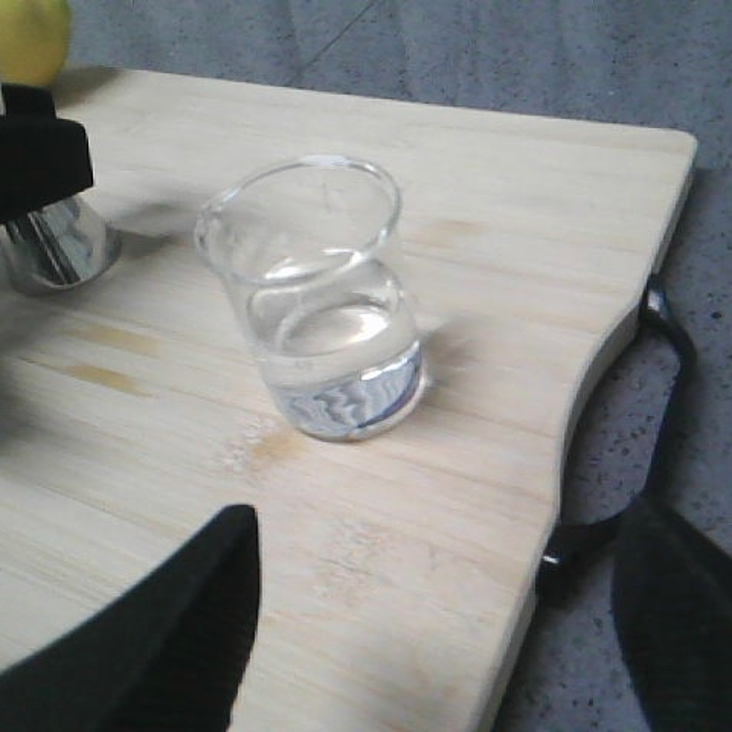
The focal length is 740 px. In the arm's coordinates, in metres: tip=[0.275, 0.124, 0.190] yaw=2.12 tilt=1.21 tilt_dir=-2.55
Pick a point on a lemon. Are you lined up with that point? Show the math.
Lemon: at (29, 29)
Spot straight below the gripper: (486, 694)
Gap right in the image ≈ -0.185 m
Gap up in the image ≈ 0.292 m
Image right, in the arm's axes = (cos(yaw), sin(yaw)) = (cos(2.12), sin(2.12)) = (-0.522, 0.853)
Image up, in the arm's axes = (-sin(yaw), cos(yaw)) = (-0.853, -0.522)
Move = gap right * image right + gap up * image up = -0.185 * (-0.522, 0.853) + 0.292 * (-0.853, -0.522) = (-0.153, -0.310) m
Goal = tip + move = (0.275, 0.124) + (-0.153, -0.310) = (0.122, -0.186) m
Length of the move = sqrt((-0.153)^2 + (-0.310)^2) = 0.346 m
Lined up (within 0.02 m)? 0.346 >= 0.02, so no
